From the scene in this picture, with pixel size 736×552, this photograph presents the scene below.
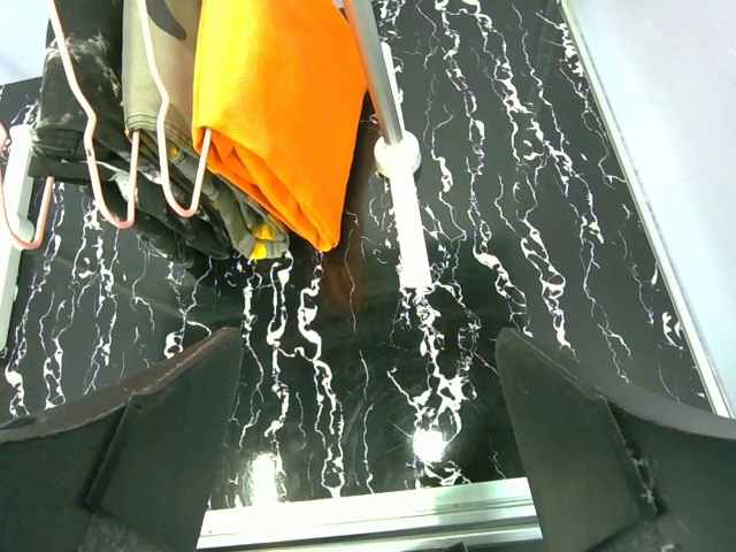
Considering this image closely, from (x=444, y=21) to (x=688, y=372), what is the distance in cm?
56.6

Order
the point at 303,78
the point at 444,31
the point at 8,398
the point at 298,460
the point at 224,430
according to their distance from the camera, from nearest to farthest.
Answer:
the point at 224,430 → the point at 303,78 → the point at 298,460 → the point at 8,398 → the point at 444,31

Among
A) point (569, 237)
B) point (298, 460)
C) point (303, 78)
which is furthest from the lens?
point (569, 237)

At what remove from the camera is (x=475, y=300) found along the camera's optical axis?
50.5cm

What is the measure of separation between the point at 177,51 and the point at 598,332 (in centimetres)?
48.3

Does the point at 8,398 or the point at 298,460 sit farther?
the point at 8,398

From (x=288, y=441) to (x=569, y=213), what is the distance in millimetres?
410

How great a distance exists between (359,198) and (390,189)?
0.135ft

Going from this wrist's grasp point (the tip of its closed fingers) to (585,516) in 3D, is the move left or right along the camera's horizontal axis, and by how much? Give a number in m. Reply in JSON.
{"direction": "right", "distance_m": 0.044}

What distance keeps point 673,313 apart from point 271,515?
466 millimetres

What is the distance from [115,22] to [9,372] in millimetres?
449

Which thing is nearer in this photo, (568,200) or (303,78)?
(303,78)

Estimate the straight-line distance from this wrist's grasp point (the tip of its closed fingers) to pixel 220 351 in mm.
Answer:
47

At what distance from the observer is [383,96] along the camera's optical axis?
1.545ft

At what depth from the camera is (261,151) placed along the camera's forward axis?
0.362 metres

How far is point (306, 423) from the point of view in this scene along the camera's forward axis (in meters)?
0.486

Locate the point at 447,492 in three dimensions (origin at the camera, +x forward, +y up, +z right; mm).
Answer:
(440, -208, 74)

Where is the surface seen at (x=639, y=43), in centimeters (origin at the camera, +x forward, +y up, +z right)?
(49.9, 26.7, 30.0)

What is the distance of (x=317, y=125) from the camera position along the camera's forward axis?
46.7cm

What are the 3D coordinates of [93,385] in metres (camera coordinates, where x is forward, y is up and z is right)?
(0.542, -0.127, -0.339)

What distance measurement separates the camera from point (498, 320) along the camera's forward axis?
1.617ft

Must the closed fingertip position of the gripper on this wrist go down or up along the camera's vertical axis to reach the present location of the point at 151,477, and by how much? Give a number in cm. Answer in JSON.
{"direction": "down", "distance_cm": 2.0}

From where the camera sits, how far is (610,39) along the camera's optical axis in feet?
1.839

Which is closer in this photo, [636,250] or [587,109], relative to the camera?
[636,250]

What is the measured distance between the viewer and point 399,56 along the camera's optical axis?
2.142ft

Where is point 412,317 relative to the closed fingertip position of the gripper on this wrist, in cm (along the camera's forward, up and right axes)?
(36.1, -2.2, 4.7)

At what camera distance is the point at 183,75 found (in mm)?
375
